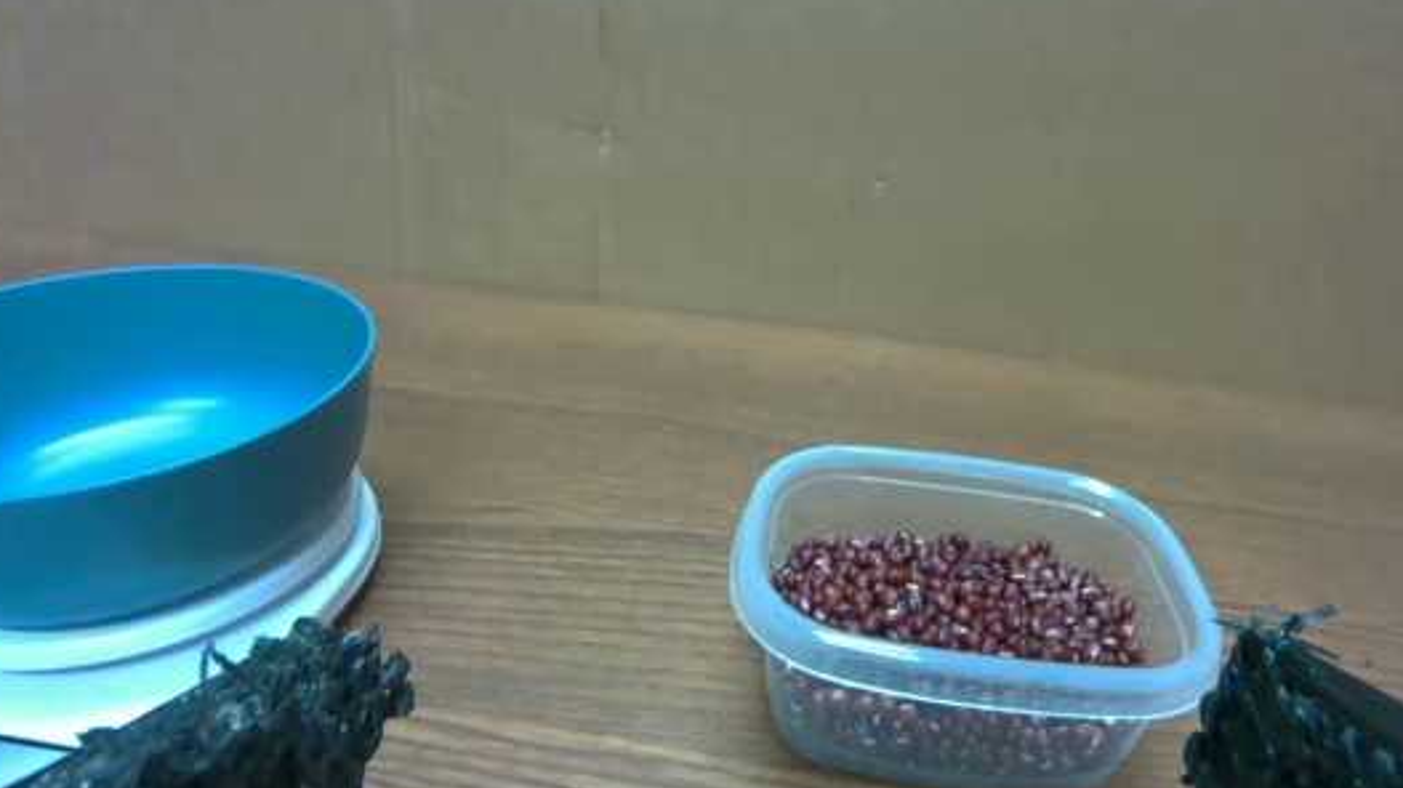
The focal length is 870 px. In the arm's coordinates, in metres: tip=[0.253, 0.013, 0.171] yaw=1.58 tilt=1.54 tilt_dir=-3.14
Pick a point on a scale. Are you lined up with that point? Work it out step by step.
Scale: at (57, 682)
Spot straight below the gripper: below the image
Error right in the image ≈ -0.215 m
Error up in the image ≈ 0.123 m
Image right, in the arm's axes = (cos(yaw), sin(yaw)) = (cos(1.58), sin(1.58)) = (-0.009, 1.000)
Image up, in the arm's axes = (-sin(yaw), cos(yaw)) = (-1.000, -0.009)
Move = error right × image right + error up × image up = -0.215 × (-0.009, 1.000) + 0.123 × (-1.000, -0.009) = (-0.121, -0.216) m
Target = tip + move = (0.253, 0.013) + (-0.121, -0.216) = (0.132, -0.203) m
Distance to move = √((-0.121)² + (-0.216)²) = 0.248 m
Lined up (within 0.02 m)? 0.248 ≥ 0.02, so no
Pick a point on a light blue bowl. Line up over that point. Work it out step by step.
Light blue bowl: at (163, 382)
Spot straight below the gripper: below the image
Error right in the image ≈ -0.258 m
Error up in the image ≈ 0.248 m
Image right, in the arm's axes = (cos(yaw), sin(yaw)) = (cos(1.58), sin(1.58)) = (-0.009, 1.000)
Image up, in the arm's axes = (-sin(yaw), cos(yaw)) = (-1.000, -0.009)
Move = error right × image right + error up × image up = -0.258 × (-0.009, 1.000) + 0.248 × (-1.000, -0.009) = (-0.246, -0.260) m
Target = tip + move = (0.253, 0.013) + (-0.246, -0.260) = (0.007, -0.247) m
Distance to move = √((-0.246)² + (-0.260)²) = 0.358 m
Lined up before the move (within 0.02 m)? 0.358 ≥ 0.02, so no
